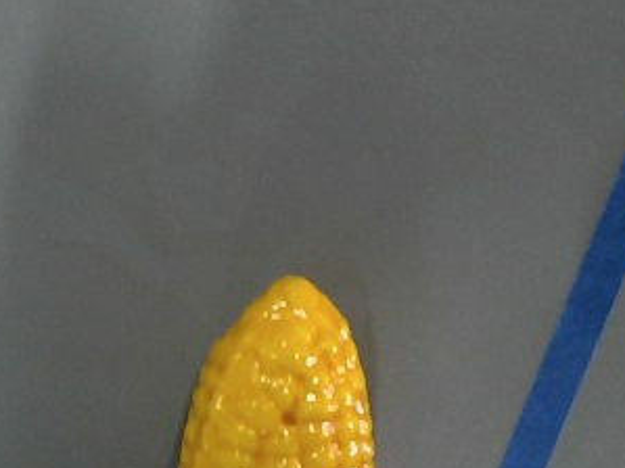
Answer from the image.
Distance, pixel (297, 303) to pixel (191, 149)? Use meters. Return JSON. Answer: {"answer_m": 0.042}
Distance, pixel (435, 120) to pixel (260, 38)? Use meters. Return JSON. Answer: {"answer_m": 0.041}
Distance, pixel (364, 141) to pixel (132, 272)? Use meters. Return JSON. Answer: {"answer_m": 0.059}
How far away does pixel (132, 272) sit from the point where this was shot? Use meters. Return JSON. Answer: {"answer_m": 0.212}
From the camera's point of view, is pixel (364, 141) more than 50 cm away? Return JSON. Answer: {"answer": false}
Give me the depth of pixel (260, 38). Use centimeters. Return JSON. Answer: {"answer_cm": 20.0}
